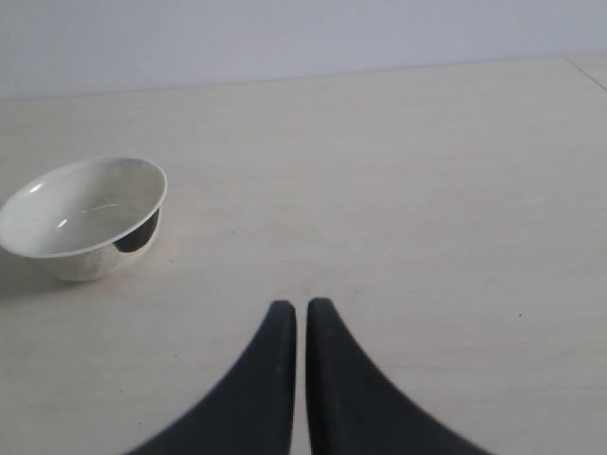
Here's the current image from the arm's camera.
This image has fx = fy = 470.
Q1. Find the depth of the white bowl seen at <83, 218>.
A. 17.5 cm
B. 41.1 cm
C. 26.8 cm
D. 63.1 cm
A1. B

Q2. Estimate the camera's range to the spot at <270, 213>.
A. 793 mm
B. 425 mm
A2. B

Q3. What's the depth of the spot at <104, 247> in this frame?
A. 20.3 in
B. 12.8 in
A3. B

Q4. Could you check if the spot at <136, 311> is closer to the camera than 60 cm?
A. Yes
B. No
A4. A

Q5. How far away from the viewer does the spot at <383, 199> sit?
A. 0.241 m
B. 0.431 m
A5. B

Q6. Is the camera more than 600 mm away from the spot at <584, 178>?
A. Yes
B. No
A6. B

